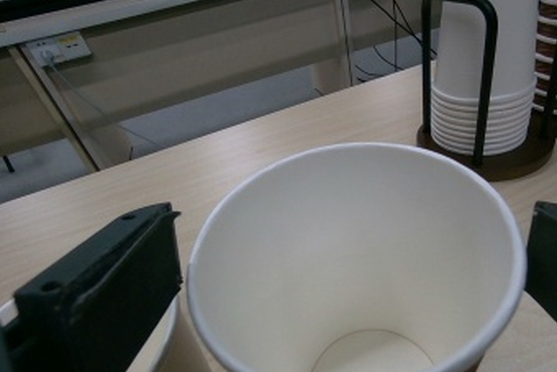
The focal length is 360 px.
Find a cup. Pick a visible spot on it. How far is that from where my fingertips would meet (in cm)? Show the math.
Where the fingertips would meet: at (352, 210), depth ≈ 11.4 cm
Cup: at (356, 261), depth ≈ 14.3 cm
Ahead = object depth − fingertip depth = 14.3 − 11.4 = 2.9 cm
Right of the fingertips ≈ 0.4 cm
Down from the fingertips ≈ 2.2 cm
Total distance = √(ahead² + right² + down²) = √(2.9² + 0.4² + 2.2²) = 3.7 cm
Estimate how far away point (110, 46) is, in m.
1.319
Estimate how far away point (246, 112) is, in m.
2.136
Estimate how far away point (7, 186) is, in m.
1.864
